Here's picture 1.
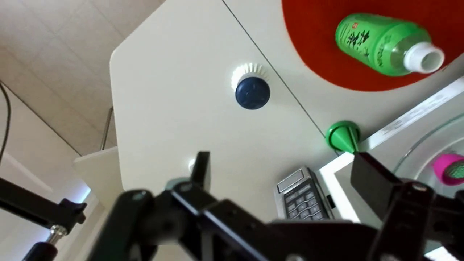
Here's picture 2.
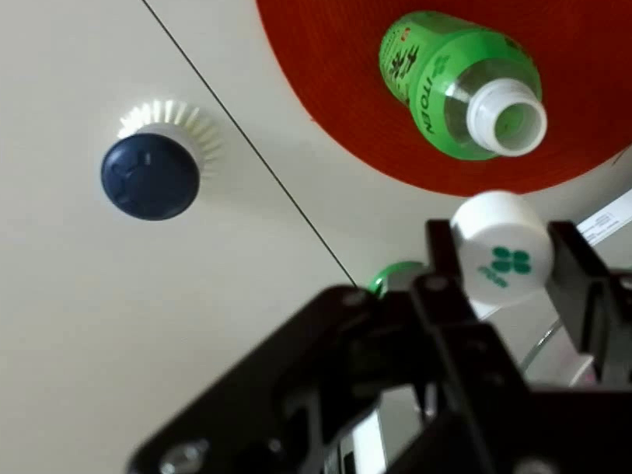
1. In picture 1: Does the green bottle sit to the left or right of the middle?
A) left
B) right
B
